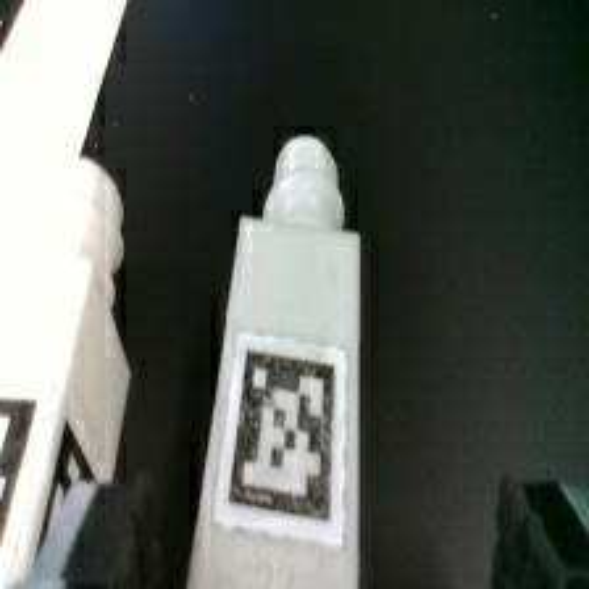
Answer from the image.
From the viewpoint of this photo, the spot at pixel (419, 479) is 11.5 cm away.
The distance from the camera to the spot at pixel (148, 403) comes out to 12.1 cm.
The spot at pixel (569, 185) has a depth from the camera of 15.8 cm.
